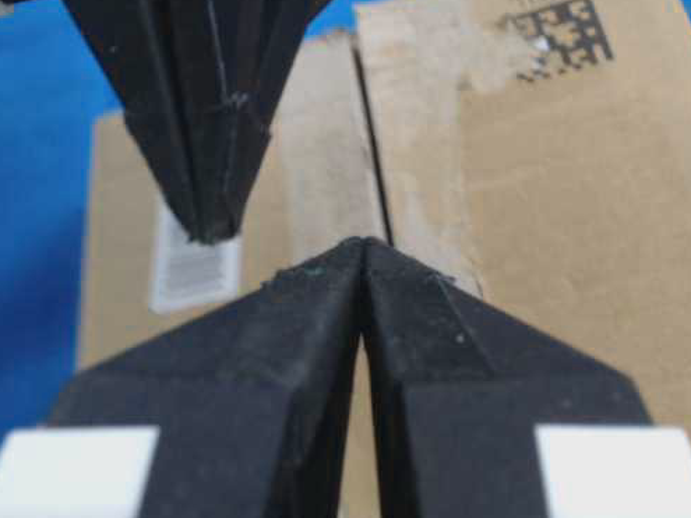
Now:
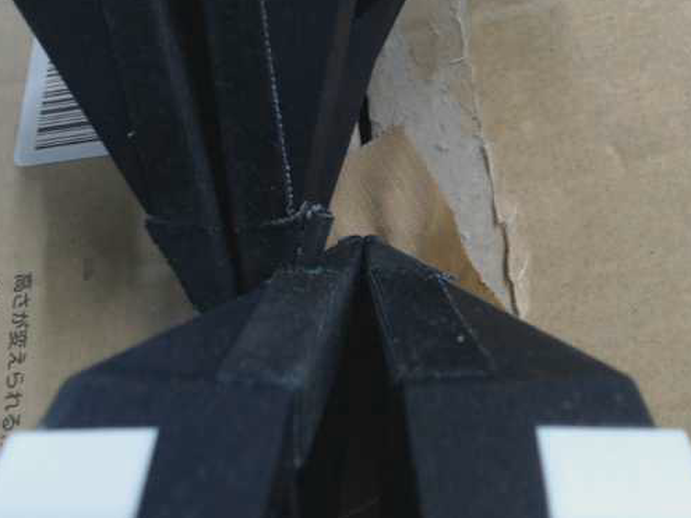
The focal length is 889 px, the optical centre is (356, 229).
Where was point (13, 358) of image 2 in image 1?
hidden
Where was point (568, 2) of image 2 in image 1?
[531, 175]
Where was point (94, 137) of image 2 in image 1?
[203, 287]
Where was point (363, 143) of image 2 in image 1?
hidden
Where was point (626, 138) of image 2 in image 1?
[574, 271]
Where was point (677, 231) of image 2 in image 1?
[611, 333]
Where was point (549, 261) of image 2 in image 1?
hidden
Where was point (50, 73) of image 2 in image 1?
[166, 241]
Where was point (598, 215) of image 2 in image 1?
[558, 325]
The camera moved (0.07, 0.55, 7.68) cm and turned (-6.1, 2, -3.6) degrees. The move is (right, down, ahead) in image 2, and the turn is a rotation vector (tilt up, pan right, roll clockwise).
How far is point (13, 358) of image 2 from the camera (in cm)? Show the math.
Match in image 1: hidden, so can't triangulate
Estimated depth ≈ 17.4 cm
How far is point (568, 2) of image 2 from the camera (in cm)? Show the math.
Match in image 1: (531, 175)
Lens distortion: small
Corrected for the turn = (531, 175) rotated by (6.1, -2, 3.6) degrees = (507, 90)
Shift in y = 90 - 2 = 88 px
Pixels from centre = 90 - 229 = -139 px
Depth = (focal length · move down - pixels from centre · move ahead) / shift = (889 · 0.55 - (-139) · 7.68) / 88 = (488.95 - (-1067.52)) / 88 = 1556.47 / 88 = 17.7 cm
